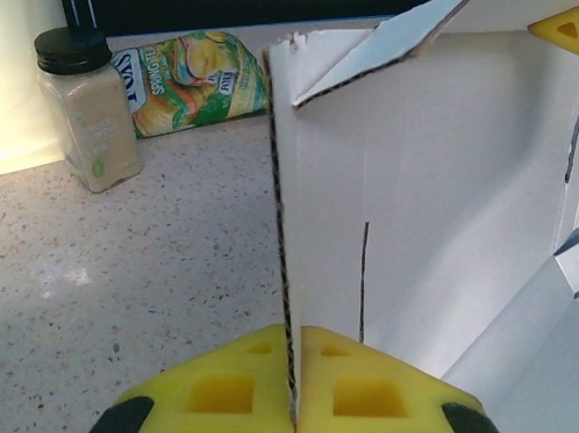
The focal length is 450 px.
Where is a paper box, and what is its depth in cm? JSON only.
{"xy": [447, 144], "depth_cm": 13.1}
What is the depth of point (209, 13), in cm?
58.0
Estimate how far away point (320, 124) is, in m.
0.086
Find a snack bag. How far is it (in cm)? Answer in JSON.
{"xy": [199, 78], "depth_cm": 39.4}
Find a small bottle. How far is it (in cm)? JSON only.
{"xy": [83, 86], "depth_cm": 27.5}
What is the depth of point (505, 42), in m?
0.142
